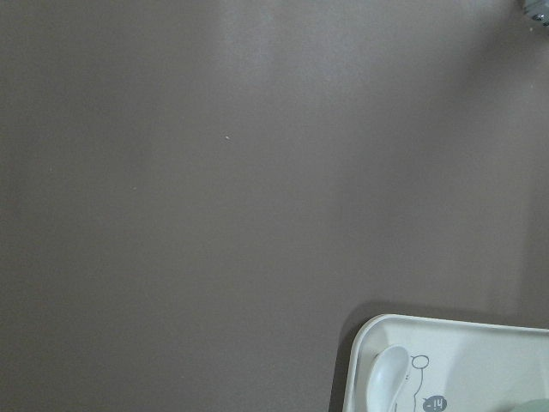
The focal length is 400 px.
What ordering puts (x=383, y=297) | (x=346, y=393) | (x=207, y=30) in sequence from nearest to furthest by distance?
1. (x=207, y=30)
2. (x=346, y=393)
3. (x=383, y=297)

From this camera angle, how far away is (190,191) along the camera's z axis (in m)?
0.285

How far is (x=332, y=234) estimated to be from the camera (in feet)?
1.077

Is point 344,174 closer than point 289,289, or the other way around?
point 289,289

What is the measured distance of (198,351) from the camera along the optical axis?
28.6 centimetres

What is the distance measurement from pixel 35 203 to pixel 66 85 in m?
0.078

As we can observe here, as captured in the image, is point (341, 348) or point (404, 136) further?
point (404, 136)

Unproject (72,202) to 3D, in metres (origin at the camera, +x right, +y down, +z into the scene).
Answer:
(-0.131, -0.003, 0.258)

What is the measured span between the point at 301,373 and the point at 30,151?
0.820 ft

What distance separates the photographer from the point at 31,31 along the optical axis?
0.250m

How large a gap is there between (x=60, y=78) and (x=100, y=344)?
17.5cm

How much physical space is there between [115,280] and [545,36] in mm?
490

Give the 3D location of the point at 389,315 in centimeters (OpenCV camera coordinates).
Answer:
(9.6, 9.0, 33.4)

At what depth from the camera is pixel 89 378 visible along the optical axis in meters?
0.260

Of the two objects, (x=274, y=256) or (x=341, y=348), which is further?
(x=341, y=348)

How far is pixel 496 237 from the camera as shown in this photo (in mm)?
397

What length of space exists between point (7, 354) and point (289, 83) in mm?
267

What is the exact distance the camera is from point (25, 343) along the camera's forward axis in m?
0.247

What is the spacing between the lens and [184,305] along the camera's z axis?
0.283 metres

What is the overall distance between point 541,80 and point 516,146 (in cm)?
8.4

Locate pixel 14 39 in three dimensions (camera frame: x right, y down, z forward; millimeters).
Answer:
(-162, -105, 247)

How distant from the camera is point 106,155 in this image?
0.871 ft

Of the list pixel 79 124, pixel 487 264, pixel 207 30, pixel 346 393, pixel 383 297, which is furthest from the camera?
pixel 487 264
